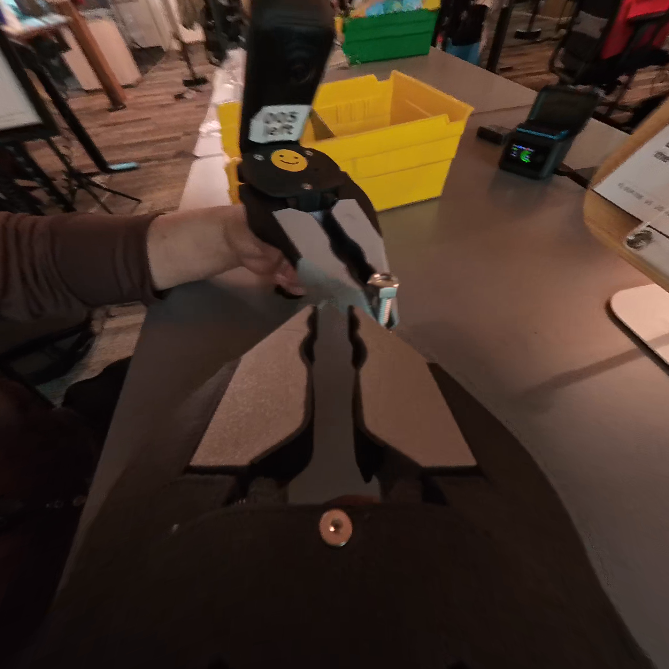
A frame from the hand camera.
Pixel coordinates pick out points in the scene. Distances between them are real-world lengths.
Compute the norm of the vector from the spot at x=190, y=54 to the spot at x=51, y=300.

roughly 6930 millimeters

How far away does the spot at x=190, y=54 sit from the point where this was shot?

4828 millimeters or so.

What is the depth value of the spot at x=541, y=72?

It's 3129 millimeters away.

The spot at x=260, y=238 — depth?

183 millimeters, roughly.

Looking at this photo, what's the depth of the spot at x=490, y=155?

467 millimeters.

At what distance from the camera does the spot at x=215, y=114 appear?

It's 712 millimeters away.

Not the pixel distance, the real one: how far is the spot at x=260, y=238 from the spot at x=490, y=155?

I get 480 millimeters.

